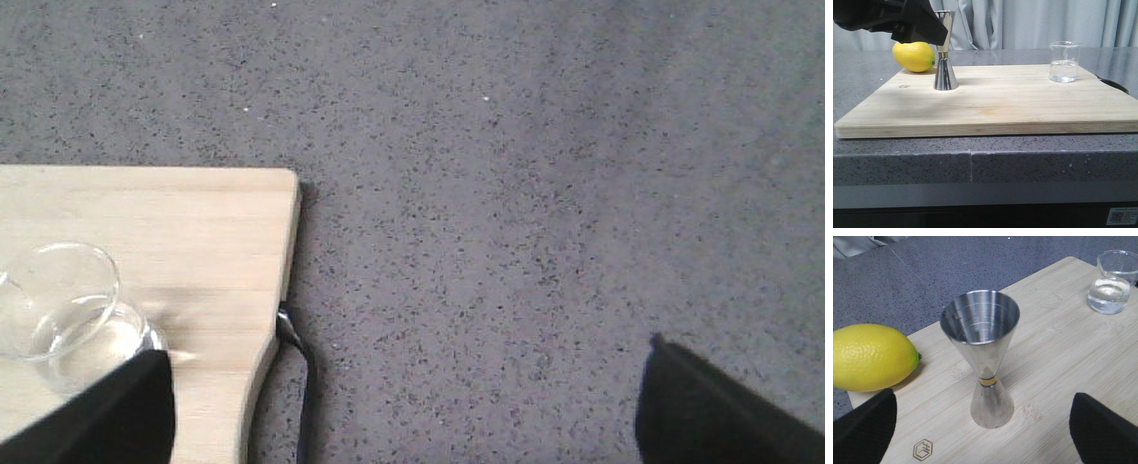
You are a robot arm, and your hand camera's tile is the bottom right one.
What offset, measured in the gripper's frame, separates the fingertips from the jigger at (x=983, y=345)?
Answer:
left: 0.0 in / up: 1.0 in / forward: 0.7 in
